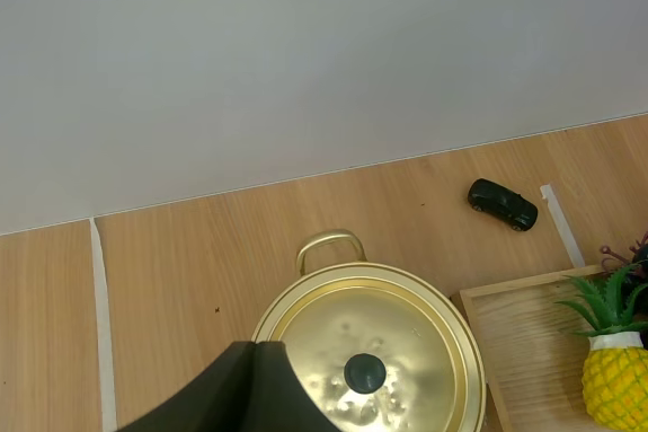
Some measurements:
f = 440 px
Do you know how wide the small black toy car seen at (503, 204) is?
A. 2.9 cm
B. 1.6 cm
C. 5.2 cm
A. 2.9 cm
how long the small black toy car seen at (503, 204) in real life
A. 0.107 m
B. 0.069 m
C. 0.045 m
B. 0.069 m
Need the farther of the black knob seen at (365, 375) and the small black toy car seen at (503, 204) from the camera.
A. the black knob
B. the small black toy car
B. the small black toy car
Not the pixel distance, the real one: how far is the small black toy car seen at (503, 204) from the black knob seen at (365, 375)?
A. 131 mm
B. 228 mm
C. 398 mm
B. 228 mm
